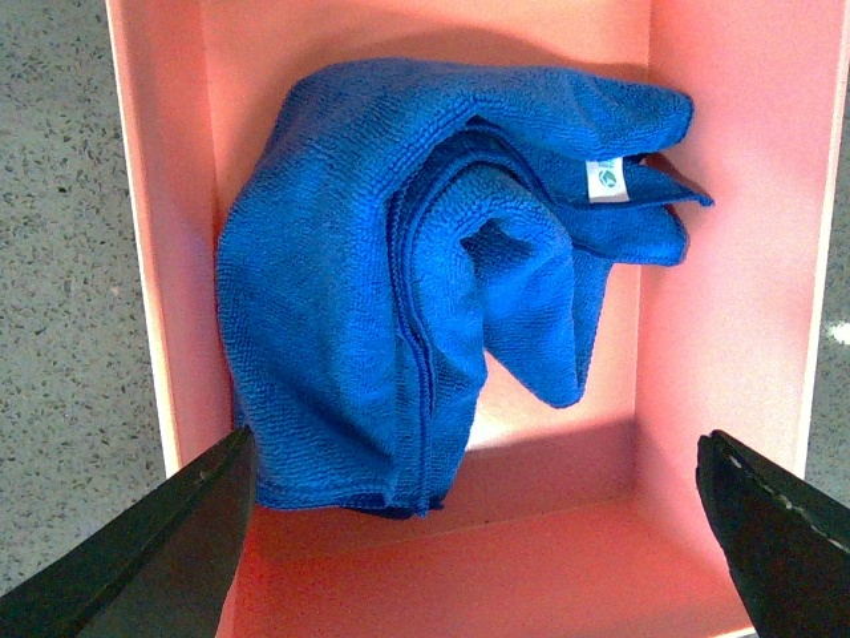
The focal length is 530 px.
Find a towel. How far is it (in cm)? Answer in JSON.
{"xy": [426, 278], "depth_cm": 20.2}
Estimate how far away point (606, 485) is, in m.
0.312
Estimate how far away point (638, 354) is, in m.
0.301
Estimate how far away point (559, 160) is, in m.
0.234
